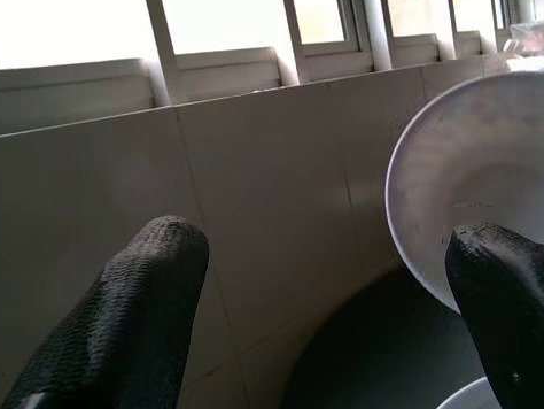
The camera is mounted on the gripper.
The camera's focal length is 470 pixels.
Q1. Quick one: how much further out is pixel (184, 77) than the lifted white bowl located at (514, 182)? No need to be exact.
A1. 244 mm.

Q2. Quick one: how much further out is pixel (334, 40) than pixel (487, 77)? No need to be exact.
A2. 451 mm.

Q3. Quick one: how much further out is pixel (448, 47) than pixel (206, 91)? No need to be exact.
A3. 314 mm.

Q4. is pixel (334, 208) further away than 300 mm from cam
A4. Yes.

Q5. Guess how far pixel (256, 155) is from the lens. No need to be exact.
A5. 466 mm.

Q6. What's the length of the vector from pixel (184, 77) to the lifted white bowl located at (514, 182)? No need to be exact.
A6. 361 mm.

